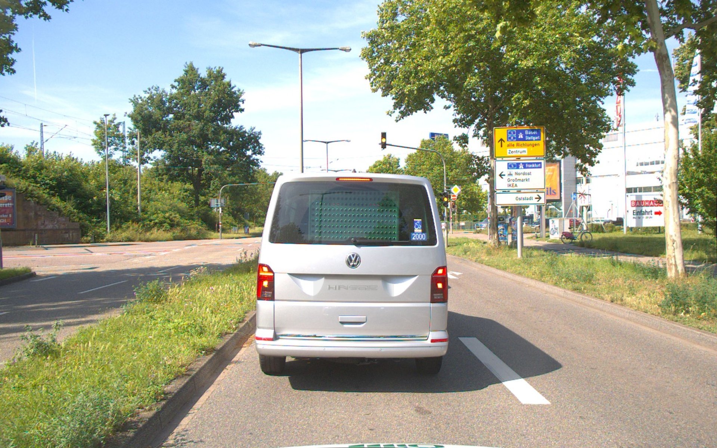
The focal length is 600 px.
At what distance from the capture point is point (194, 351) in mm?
6077

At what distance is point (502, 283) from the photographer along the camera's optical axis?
15.7 metres

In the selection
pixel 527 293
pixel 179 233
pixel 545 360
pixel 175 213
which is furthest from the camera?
pixel 175 213

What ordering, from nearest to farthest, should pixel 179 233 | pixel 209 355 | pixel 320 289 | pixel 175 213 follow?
pixel 320 289 < pixel 209 355 < pixel 179 233 < pixel 175 213

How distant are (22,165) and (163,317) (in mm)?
50090

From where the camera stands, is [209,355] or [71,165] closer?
[209,355]

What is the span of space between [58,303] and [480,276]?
11.3 m

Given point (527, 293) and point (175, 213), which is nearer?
point (527, 293)

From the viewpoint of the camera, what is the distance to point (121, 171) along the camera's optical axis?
246 feet

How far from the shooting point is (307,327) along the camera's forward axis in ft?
17.5

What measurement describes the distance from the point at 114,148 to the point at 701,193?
5564cm

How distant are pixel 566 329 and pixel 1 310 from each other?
10.5 m

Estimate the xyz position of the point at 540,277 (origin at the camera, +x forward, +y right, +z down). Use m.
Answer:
(15.34, 4.48, 1.40)

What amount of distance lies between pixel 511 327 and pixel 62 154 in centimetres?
6116

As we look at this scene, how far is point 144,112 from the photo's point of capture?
248 feet

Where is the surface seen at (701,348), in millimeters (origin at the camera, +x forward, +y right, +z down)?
(7603, 4247, 1535)

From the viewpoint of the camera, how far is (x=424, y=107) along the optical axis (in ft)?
84.0

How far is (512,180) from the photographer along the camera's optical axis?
2344 centimetres

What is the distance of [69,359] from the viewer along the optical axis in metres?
5.94

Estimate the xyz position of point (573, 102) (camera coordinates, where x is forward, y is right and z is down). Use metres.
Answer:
(24.89, 8.61, -4.63)

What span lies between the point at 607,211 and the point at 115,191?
44.7 m

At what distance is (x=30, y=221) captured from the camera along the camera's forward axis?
153 ft

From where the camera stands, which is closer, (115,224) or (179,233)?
(115,224)
